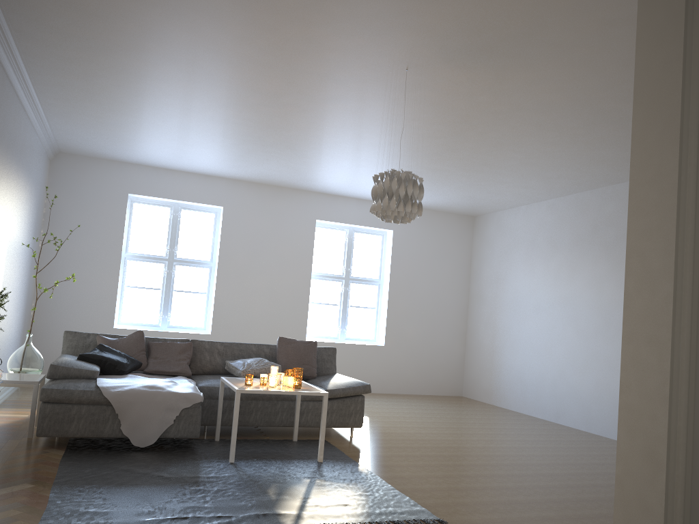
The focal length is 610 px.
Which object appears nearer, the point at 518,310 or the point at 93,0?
the point at 93,0

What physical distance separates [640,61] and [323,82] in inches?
127

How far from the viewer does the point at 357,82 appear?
14.6ft

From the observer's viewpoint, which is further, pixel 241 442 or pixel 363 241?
pixel 363 241

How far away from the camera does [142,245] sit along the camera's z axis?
7969 mm

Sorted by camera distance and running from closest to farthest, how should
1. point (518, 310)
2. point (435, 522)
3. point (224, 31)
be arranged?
point (435, 522) < point (224, 31) < point (518, 310)

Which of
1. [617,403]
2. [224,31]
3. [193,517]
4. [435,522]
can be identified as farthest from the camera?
[617,403]

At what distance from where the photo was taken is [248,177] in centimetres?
794

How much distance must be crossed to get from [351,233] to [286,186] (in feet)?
4.12

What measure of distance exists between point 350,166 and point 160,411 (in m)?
3.68

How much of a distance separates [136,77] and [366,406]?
14.9 feet

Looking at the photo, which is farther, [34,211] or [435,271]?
[435,271]

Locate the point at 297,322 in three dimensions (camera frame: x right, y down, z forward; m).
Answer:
(-0.72, 0.71, 8.42)

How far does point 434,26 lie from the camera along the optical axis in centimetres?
353

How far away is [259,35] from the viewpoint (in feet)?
12.6

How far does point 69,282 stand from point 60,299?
229mm

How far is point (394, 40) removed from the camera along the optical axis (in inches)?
147

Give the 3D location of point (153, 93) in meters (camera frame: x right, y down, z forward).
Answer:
(-1.64, -1.49, 5.06)

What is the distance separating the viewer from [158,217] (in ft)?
26.5

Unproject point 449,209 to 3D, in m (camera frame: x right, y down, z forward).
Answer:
(1.49, -0.93, 9.02)

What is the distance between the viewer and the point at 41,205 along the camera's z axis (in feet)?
23.2

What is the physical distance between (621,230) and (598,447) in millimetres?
2363

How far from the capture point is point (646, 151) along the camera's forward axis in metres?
1.48
